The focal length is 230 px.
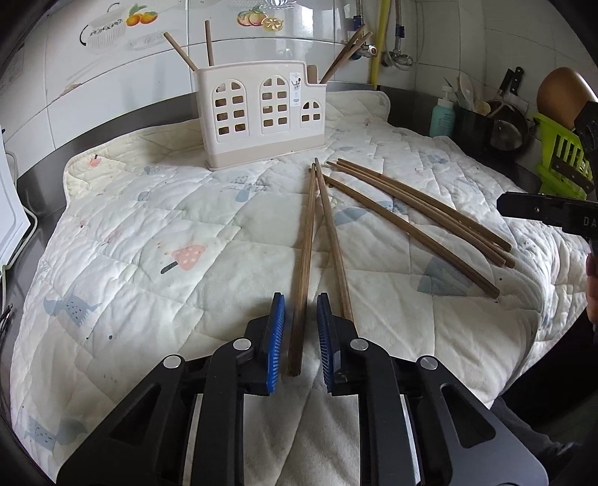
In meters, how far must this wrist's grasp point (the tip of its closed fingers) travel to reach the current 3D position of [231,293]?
0.042

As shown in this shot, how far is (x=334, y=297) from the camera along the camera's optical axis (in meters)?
0.132

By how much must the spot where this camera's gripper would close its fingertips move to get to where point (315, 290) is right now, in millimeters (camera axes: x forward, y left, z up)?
(6, -9, 6)

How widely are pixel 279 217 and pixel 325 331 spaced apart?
0.412ft

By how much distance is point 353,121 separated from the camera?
1.645 feet

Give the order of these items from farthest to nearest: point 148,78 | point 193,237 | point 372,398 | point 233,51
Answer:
point 233,51, point 148,78, point 193,237, point 372,398

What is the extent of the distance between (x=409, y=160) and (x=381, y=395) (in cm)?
34.8

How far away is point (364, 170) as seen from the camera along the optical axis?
0.265 meters

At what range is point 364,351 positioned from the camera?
0.070 meters

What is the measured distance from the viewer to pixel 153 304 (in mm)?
122

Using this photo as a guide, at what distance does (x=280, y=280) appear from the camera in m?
0.141

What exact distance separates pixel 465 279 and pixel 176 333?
0.634 feet

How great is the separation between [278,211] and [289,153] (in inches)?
6.27

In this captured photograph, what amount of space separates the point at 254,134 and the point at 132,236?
0.661ft

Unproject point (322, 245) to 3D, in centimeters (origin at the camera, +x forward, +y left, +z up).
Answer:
(16.6, -1.5, -0.3)

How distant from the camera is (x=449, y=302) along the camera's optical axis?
0.122 m

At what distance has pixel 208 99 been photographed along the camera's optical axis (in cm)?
22.9

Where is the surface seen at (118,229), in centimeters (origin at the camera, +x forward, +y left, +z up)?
(18.8, 19.4, 1.3)

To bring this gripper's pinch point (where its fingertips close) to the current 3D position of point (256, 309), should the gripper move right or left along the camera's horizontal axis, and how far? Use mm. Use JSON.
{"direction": "left", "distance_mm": 26}

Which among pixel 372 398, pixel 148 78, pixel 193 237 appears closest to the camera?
pixel 372 398

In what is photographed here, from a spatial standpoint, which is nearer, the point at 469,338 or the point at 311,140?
the point at 469,338

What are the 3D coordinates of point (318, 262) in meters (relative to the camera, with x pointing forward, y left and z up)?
(0.154, -0.011, -0.014)

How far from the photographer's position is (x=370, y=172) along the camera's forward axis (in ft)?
0.857

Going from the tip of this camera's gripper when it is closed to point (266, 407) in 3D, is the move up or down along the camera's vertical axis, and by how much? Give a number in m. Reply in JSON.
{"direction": "down", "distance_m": 0.040}

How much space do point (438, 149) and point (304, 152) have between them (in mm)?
277

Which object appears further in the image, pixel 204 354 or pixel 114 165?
pixel 114 165

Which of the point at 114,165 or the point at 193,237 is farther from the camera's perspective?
the point at 114,165
